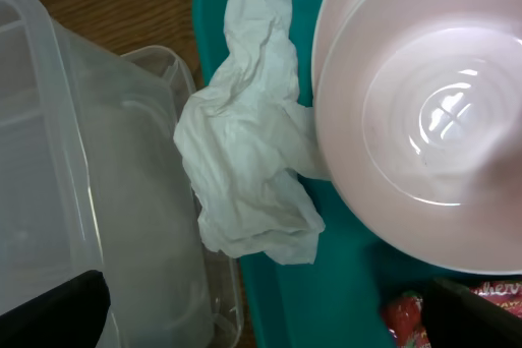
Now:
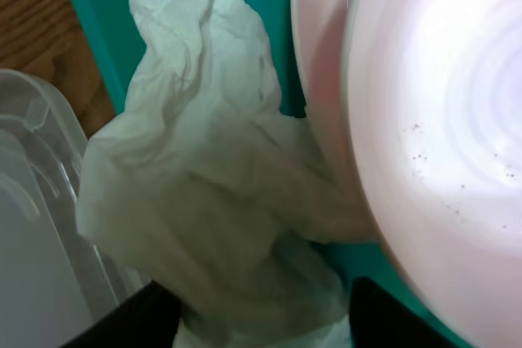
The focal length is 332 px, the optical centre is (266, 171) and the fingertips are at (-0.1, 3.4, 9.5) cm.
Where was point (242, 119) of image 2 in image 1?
[274, 102]
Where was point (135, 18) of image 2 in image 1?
[226, 37]
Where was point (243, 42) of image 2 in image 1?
[283, 60]
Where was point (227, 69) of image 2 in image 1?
[271, 73]
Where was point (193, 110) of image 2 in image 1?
[248, 92]
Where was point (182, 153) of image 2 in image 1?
[237, 114]
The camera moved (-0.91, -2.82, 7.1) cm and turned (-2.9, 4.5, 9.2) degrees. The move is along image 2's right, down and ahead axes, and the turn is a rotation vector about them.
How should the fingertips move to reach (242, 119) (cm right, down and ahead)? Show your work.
Same point in image 1: (274, 102)
Lens distortion: small
With the camera's turn undone = (274, 102) rotated by (2.9, -4.5, -9.2) degrees = (235, 86)
Disparity in y = 86 − 119 = -33 px
Pixels from centre = 86 − 171 = -85 px
Depth = (focal length × move down − pixels from centre × move ahead) ÷ disparity = (332 × (-2.82) − (-85) × 7.1) ÷ (-33) = (-936.24 − (-603.5)) ÷ (-33) = -332.74 ÷ (-33) = 10.1 cm
Right of the camera = (x − centre x) × depth ÷ focal length = (242 − 266) × 10.1 ÷ 332 = -0.7 cm
Down from the camera = (y − centre y) × depth ÷ focal length = (119 − 171) × 10.1 ÷ 332 = -1.6 cm
Offset = (right, down, depth) − fingertips = (-0.7, -1.6, 10.1) − (-0.1, 3.4, 9.5) = (-0.6, -5.0, 0.6) cm
Would closing now pinch that exact spot? no
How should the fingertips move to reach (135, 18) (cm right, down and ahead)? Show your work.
Same point in image 1: (226, 37)
Lens distortion: small
With the camera's turn undone = (226, 37) rotated by (2.9, -4.5, -9.2) degrees = (175, 25)
Disparity in x = 175 − 135 = 40 px
Pixels from centre = 175 − 266 = -91 px
Depth = (focal length × move right − pixels from centre × move ahead) ÷ disparity = (332 × (-0.91) − (-91) × 7.1) ÷ 40 = (-302.12 − (-646.1)) ÷ 40 = 343.98 ÷ 40 = 8.6 cm
Right of the camera = (x − centre x) × depth ÷ focal length = (135 − 266) × 8.6 ÷ 332 = -3.4 cm
Down from the camera = (y − centre y) × depth ÷ focal length = (18 − 171) × 8.6 ÷ 332 = -4.0 cm
Offset = (right, down, depth) − fingertips = (-3.4, -4.0, 8.6) − (-0.1, 3.4, 9.5) = (-3.3, -7.4, -0.9) cm
Would closing now pinch that exact spot? no
